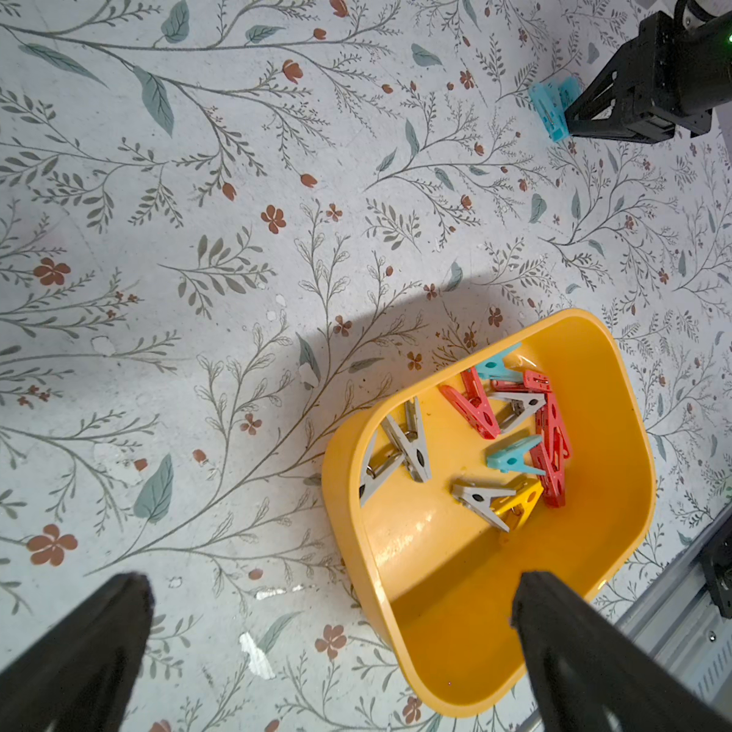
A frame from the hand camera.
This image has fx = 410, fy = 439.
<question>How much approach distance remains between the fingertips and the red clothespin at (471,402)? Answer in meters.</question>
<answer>0.198</answer>
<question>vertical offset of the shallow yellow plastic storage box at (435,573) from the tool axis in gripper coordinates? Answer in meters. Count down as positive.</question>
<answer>+0.160</answer>
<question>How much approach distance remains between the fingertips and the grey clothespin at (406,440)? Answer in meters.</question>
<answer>0.165</answer>
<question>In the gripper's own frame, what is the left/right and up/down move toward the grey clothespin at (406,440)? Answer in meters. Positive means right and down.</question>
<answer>(+0.039, +0.084)</answer>
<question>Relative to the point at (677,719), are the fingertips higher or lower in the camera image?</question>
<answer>higher</answer>
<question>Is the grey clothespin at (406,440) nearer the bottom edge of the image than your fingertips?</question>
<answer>no</answer>
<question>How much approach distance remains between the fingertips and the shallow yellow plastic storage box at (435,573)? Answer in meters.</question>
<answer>0.127</answer>
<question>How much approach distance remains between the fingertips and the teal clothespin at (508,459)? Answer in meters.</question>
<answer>0.188</answer>
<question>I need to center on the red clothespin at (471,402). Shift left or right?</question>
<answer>right</answer>
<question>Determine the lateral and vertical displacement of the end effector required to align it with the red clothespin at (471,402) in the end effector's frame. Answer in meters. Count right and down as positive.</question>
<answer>(+0.091, +0.076)</answer>
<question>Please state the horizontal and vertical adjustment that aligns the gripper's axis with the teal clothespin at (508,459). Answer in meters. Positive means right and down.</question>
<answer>(+0.123, +0.118)</answer>
